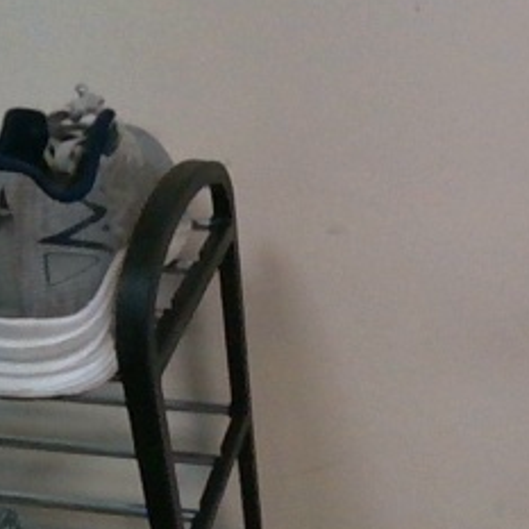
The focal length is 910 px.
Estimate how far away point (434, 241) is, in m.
0.627
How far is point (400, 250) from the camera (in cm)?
63.2
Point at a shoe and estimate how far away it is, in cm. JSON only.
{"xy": [55, 200], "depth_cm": 43.6}
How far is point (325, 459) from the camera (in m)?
0.740
